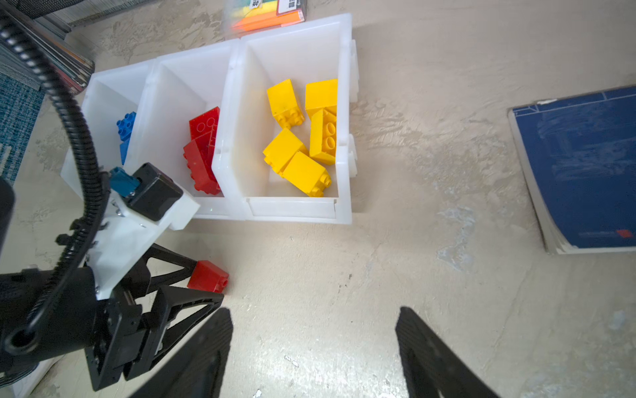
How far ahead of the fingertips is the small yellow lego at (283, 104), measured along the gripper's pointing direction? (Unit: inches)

8.6

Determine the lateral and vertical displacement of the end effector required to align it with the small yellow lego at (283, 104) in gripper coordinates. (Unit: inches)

1.3 left, 2.3 up

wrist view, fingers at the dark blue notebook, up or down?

up

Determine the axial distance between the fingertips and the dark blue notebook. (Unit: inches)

5.3

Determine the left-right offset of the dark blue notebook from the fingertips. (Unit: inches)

9.2 right

